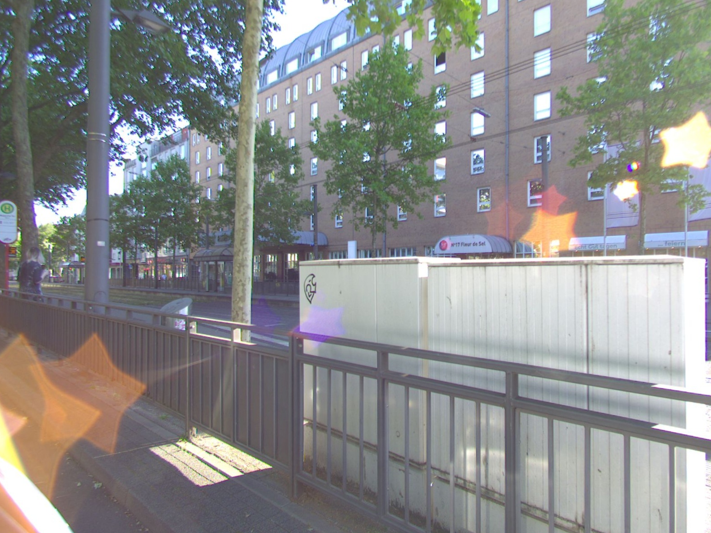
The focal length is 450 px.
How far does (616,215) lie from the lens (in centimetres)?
2135

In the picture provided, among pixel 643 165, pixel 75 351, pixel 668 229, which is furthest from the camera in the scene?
pixel 668 229

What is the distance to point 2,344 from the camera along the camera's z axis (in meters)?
9.20

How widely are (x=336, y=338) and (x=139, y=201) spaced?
4187 cm

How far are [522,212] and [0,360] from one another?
92.7ft

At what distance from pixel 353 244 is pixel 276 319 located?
82.3 feet

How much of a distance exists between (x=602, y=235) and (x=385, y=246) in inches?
689

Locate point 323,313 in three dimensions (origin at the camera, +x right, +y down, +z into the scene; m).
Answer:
(-1.34, 1.93, 18.99)

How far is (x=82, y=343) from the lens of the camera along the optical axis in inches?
233

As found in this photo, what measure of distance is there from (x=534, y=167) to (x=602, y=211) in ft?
17.3

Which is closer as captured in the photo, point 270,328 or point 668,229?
point 270,328

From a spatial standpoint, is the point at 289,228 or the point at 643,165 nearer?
the point at 643,165

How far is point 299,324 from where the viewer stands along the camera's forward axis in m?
14.8

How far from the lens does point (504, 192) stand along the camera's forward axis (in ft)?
100

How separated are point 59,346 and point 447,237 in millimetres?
26396

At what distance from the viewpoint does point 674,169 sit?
1122 cm

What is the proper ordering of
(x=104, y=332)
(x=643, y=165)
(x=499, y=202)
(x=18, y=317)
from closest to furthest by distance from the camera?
(x=104, y=332) → (x=18, y=317) → (x=643, y=165) → (x=499, y=202)

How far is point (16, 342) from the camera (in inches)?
365

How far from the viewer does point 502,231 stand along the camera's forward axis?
30720 millimetres

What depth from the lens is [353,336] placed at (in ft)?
38.1

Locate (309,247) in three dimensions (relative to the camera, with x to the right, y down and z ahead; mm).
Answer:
(-2491, -1036, 25045)

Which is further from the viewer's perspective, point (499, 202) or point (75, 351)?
point (499, 202)

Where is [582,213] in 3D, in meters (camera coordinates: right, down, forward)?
(13.87, -3.18, 26.83)
